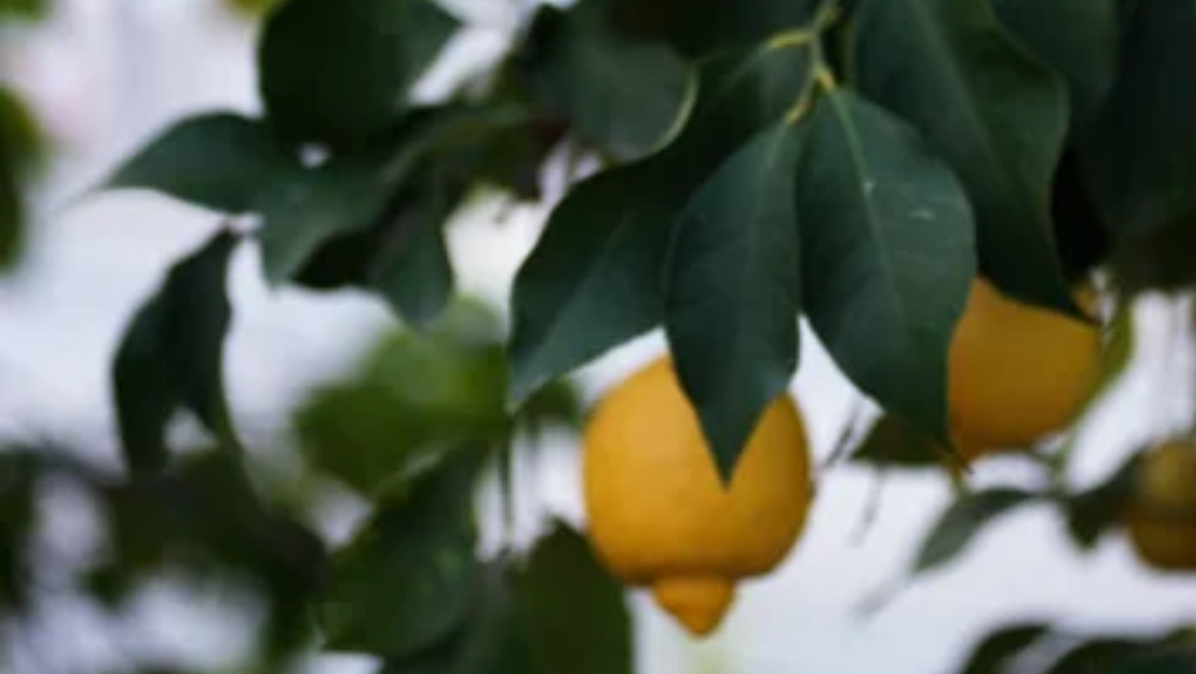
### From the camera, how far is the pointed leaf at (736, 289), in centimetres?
124

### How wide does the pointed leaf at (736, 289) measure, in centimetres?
4

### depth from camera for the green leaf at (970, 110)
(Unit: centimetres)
129

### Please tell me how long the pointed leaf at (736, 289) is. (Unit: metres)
0.10

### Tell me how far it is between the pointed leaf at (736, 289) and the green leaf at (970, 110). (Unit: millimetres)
102

